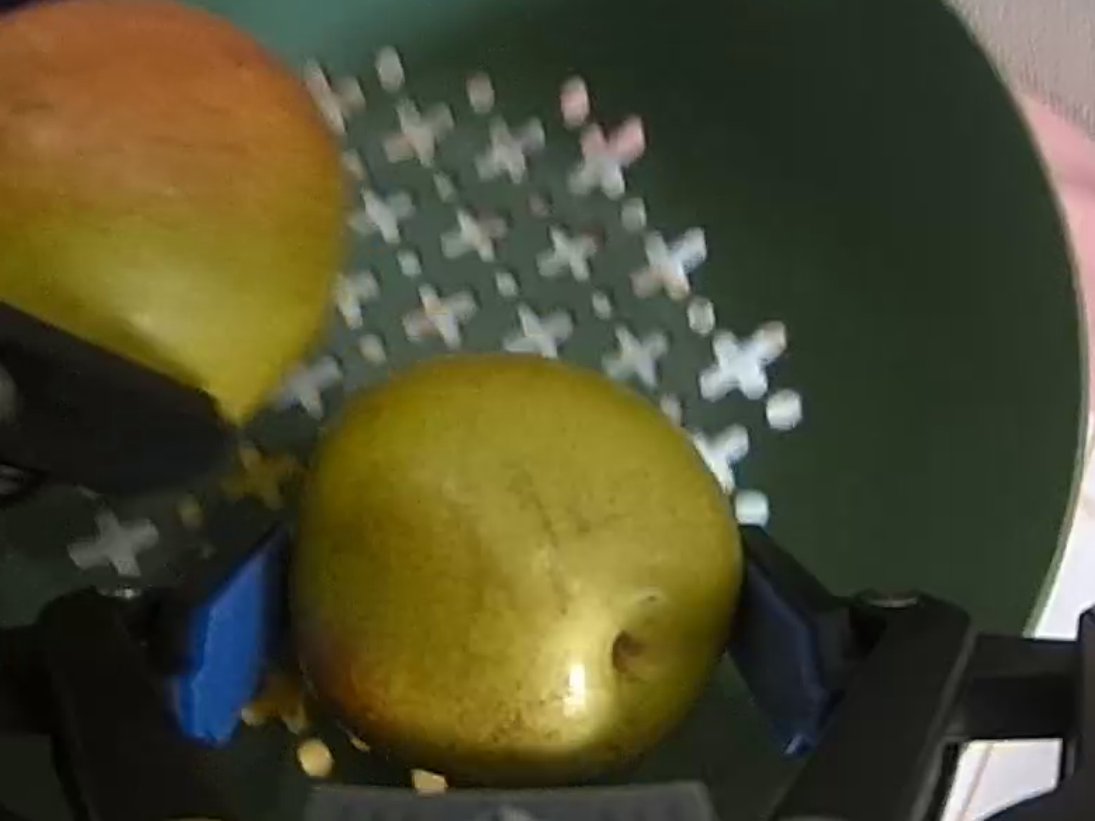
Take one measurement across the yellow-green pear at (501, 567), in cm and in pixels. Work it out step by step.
Physical span ≈ 5.3 cm
Opposite edges: (291, 567), (742, 567)
Apparent span = 742 − 291 = 451 px
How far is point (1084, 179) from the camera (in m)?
0.279
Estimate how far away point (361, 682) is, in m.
0.111
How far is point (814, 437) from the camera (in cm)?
20.0
